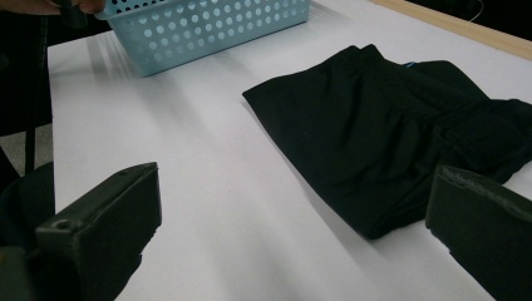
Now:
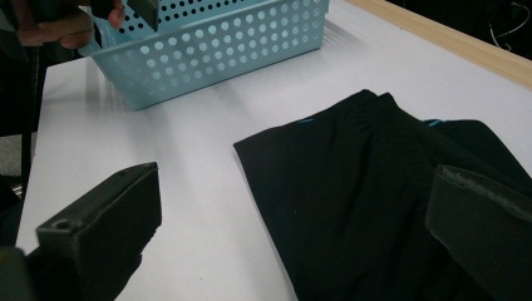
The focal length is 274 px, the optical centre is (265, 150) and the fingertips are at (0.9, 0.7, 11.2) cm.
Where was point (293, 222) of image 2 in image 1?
[303, 142]
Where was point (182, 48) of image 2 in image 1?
[188, 16]
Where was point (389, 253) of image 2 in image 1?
[384, 152]
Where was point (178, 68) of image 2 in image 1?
[184, 35]
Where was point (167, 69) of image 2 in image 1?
[174, 36]
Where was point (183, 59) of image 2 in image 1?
[188, 27]
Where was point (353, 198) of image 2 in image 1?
[350, 121]
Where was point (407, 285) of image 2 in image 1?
[400, 167]
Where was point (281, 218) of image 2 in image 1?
[292, 141]
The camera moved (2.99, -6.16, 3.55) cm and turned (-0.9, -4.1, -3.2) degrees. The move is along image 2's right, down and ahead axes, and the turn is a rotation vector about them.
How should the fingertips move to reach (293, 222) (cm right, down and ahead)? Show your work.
Match in image 1: (303, 142)
Lens distortion: small
With the camera's turn undone = (303, 142) rotated by (0.9, 4.1, 3.2) degrees = (324, 140)
Disparity in y = 140 - 222 = -82 px
Pixels from centre = 140 - 150 = -10 px
Depth = (focal length · move down - pixels from centre · move ahead) / disparity = (274 · (-6.16) - (-10) · 3.55) / (-82) = (-1687.84 - (-35.5)) / (-82) = -1652.34 / (-82) = 20.2 cm
Right of the camera = (x - centre x) · depth / focal length = (293 - 265) · 20.2 / 274 = 2.1 cm
Down from the camera = (y - centre y) · depth / focal length = (222 - 150) · 20.2 / 274 = 5.3 cm
Offset = (right, down, depth) - fingertips = (2.1, 5.3, 20.2) - (0.9, 0.7, 11.2) = (1.2, 4.6, 9.0) cm
Would closing now pinch that exact spot? no
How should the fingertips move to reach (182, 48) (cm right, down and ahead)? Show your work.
Match in image 1: (188, 16)
Lens distortion: small
With the camera's turn undone = (188, 16) rotated by (0.9, 4.1, 3.2) degrees = (216, 9)
Disparity in y = 9 - 48 = -39 px
Pixels from centre = 9 - 150 = -141 px
Depth = (focal length · move down - pixels from centre · move ahead) / disparity = (274 · (-6.16) - (-141) · 3.55) / (-39) = (-1687.84 - (-500.55)) / (-39) = -1187.29 / (-39) = 30.4 cm
Right of the camera = (x - centre x) · depth / focal length = (182 - 265) · 30.4 / 274 = -9.2 cm
Down from the camera = (y - centre y) · depth / focal length = (48 - 150) · 30.4 / 274 = -11.3 cm
Offset = (right, down, depth) - fingertips = (-9.2, -11.3, 30.4) - (0.9, 0.7, 11.2) = (-10.1, -12.0, 19.2) cm
Would closing now pinch that exact spot? no
